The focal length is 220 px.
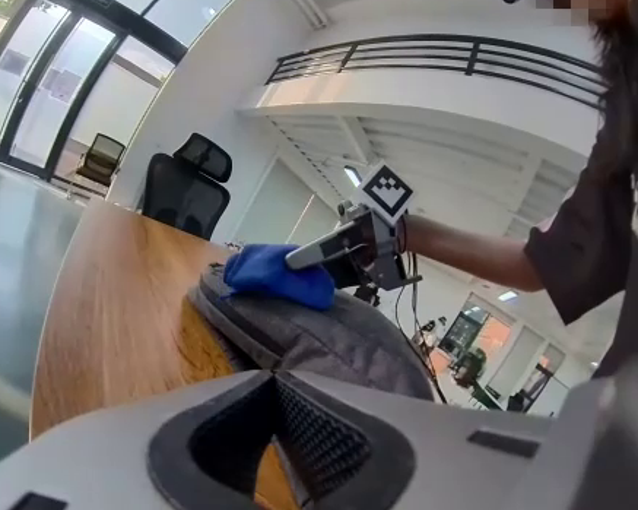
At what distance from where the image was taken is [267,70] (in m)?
3.175

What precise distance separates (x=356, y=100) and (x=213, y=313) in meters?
2.393

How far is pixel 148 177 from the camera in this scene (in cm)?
81.7

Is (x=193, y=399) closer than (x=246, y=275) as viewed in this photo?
Yes

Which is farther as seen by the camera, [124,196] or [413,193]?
[124,196]

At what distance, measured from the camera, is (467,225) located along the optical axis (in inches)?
132.23

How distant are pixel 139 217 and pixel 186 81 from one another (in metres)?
3.351

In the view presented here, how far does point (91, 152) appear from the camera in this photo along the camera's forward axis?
1890 mm

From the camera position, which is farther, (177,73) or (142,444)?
(177,73)

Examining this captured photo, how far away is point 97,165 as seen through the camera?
2018 mm

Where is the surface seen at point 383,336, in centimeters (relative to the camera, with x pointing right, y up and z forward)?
(8.3, -10.1, 27.1)

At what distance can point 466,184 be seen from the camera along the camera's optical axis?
256.3cm

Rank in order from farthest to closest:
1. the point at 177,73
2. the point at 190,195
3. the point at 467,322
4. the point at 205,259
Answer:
the point at 467,322 > the point at 177,73 > the point at 190,195 > the point at 205,259

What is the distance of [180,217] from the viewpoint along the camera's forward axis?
101.2cm

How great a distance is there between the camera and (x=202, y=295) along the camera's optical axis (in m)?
0.302

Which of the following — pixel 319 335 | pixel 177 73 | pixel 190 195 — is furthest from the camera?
pixel 177 73

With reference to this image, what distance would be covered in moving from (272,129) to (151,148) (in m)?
2.194

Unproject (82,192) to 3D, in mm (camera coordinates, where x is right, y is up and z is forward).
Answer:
(-3353, 973, 2006)

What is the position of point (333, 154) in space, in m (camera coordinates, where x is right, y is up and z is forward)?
(0.300, 1.780, 3.775)

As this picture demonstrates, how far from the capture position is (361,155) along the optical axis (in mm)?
3010

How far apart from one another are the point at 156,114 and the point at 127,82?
0.759 meters

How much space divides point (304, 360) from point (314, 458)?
0.555 ft

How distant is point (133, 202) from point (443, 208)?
4.830m
